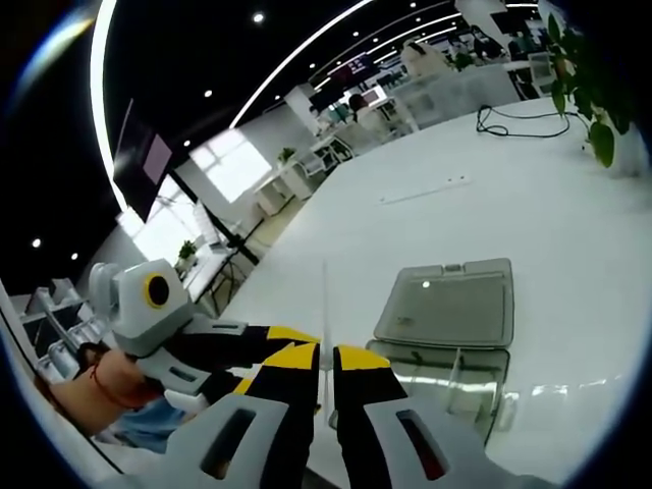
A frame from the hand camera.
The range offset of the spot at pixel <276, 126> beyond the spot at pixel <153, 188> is 4.76 meters.
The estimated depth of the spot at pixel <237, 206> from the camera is 4.74 meters.
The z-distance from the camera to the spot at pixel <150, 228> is 3.44 meters.
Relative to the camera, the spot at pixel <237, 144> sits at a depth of 4.76 meters.
